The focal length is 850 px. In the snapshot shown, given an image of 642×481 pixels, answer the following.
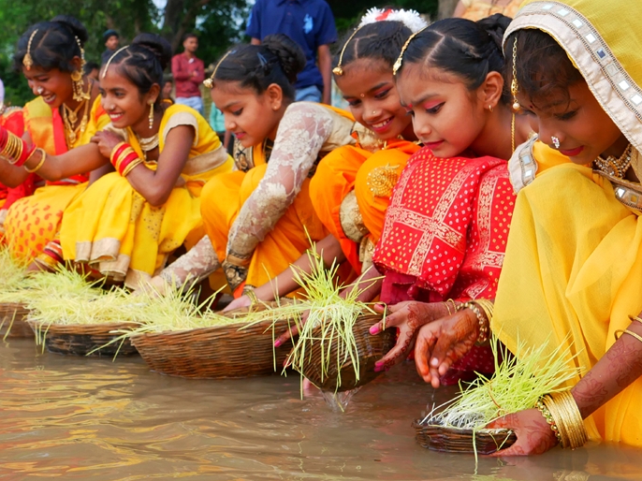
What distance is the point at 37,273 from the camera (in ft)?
15.9

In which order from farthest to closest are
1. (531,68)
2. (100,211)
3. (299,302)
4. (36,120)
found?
(36,120) → (100,211) → (299,302) → (531,68)

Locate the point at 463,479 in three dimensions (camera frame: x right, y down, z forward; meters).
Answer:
(0.36, 0.60, 2.13)

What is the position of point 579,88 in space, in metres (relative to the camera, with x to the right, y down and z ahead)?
(0.70, -0.41, 2.28)

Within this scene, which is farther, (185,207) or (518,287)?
(185,207)

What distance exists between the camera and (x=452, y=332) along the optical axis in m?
2.59

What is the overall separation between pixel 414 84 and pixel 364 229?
2.47 feet

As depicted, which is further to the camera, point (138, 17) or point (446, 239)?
point (138, 17)

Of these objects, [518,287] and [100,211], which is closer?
[518,287]

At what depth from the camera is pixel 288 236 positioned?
413 cm

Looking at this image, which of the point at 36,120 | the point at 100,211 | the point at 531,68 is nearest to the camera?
the point at 531,68

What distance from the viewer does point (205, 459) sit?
2368mm

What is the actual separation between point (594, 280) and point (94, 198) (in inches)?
126

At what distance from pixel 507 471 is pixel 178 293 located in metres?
2.07

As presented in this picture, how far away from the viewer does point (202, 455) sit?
2403 millimetres

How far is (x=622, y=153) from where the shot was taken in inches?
96.1

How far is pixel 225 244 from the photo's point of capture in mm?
4421

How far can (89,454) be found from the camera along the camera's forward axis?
2419mm

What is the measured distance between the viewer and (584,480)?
6.86 feet

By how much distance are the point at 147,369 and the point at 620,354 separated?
2.14 meters

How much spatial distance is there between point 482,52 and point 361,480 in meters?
1.68

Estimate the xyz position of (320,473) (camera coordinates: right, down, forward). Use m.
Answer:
(0.00, 0.61, 2.22)

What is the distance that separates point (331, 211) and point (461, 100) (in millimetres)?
849
